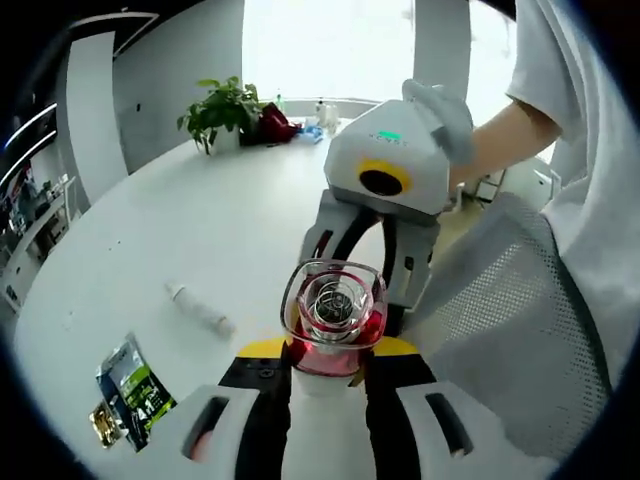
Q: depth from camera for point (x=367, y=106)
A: ~1.813 m.
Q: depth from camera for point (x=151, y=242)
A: ~0.338 m.
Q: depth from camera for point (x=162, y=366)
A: ~0.168 m.
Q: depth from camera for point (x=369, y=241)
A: ~0.359 m.
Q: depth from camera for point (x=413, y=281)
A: ~0.131 m.
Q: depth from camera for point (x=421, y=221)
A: ~0.132 m.
